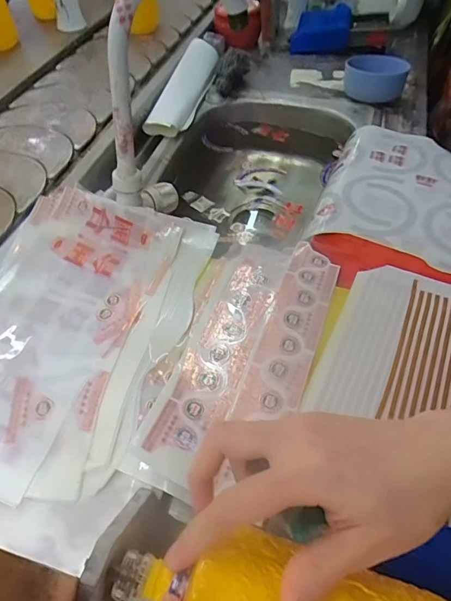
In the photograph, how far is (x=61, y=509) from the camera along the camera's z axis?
360 millimetres

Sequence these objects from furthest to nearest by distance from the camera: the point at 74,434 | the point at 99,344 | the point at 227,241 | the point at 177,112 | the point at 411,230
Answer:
1. the point at 177,112
2. the point at 227,241
3. the point at 411,230
4. the point at 99,344
5. the point at 74,434

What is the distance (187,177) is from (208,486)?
24.80 inches

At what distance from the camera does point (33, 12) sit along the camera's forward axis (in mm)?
1009

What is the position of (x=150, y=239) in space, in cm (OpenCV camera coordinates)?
(-9.3, -7.5, 52.6)

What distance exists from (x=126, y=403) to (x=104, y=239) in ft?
0.74

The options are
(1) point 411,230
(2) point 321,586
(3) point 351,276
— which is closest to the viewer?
(2) point 321,586

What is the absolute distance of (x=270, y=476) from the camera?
0.712ft

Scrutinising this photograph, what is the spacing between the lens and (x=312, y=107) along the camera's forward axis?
0.82 metres

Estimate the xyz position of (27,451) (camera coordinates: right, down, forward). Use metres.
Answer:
(-0.177, 0.134, 0.383)

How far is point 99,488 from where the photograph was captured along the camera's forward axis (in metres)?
0.36

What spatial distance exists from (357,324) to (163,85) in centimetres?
55.3

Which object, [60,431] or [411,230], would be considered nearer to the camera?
[60,431]

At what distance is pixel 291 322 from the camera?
462 mm

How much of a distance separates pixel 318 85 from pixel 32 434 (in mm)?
810

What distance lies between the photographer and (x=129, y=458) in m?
0.37

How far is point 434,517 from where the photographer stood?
218 mm

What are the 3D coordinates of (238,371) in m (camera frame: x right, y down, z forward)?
(0.013, 0.072, 0.432)

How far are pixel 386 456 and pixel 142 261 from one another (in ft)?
1.22

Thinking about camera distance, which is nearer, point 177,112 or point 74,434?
point 74,434

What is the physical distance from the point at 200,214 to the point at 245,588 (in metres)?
0.55

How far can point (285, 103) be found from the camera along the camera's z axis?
2.716 ft

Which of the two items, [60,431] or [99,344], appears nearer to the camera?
[60,431]
